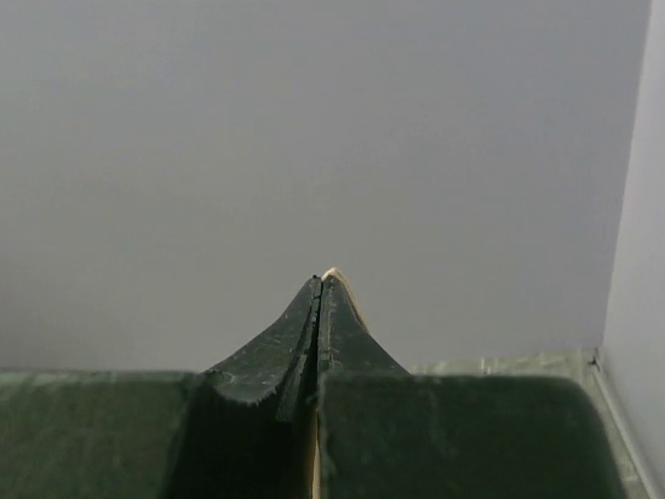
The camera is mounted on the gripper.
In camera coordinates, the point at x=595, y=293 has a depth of 73 centimetres.
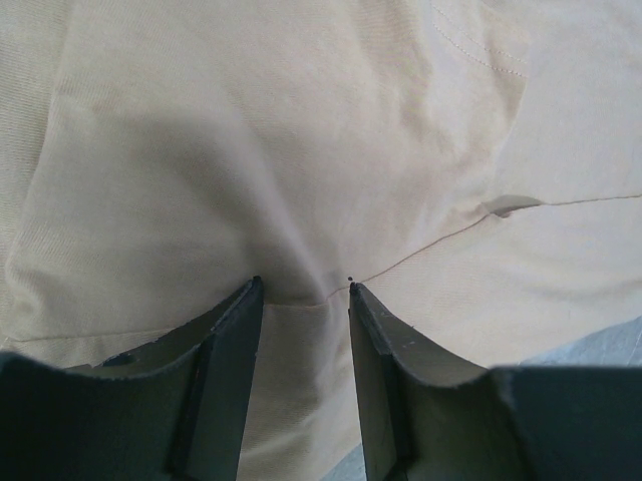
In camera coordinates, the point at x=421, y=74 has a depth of 18 centimetres.
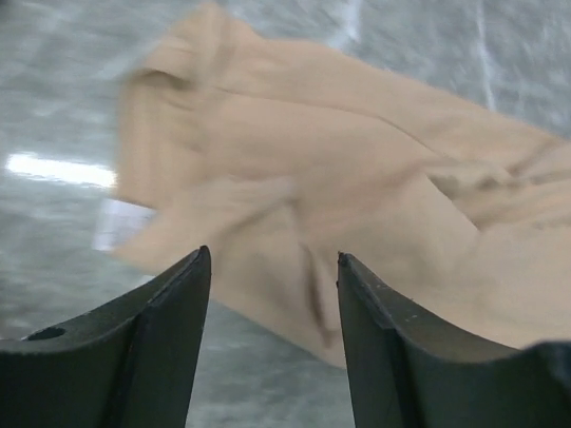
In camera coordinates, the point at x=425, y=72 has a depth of 31 centimetres.
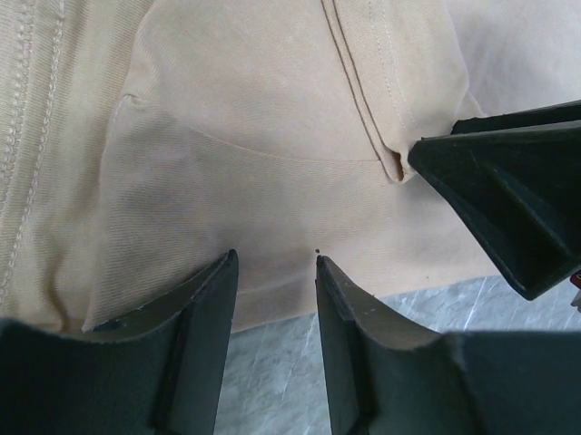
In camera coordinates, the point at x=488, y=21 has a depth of 21 centimetres.
